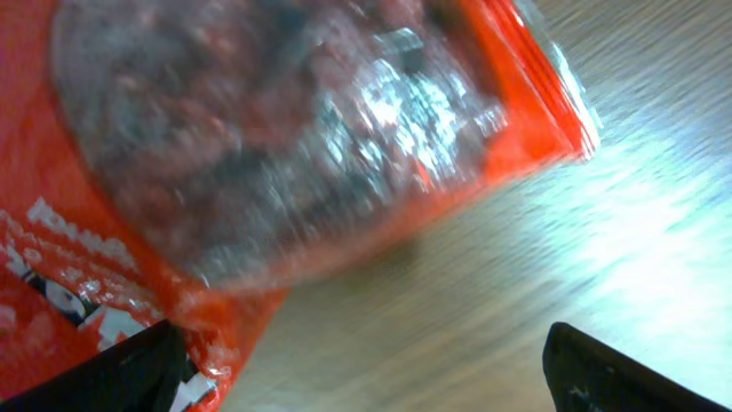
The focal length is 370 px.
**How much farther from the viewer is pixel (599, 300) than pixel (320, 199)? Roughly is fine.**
21 mm

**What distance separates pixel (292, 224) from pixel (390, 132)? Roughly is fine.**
42 mm

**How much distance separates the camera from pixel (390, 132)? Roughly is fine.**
111 mm

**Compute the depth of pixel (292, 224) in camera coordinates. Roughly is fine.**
117 mm

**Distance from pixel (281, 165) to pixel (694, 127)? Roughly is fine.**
133 mm

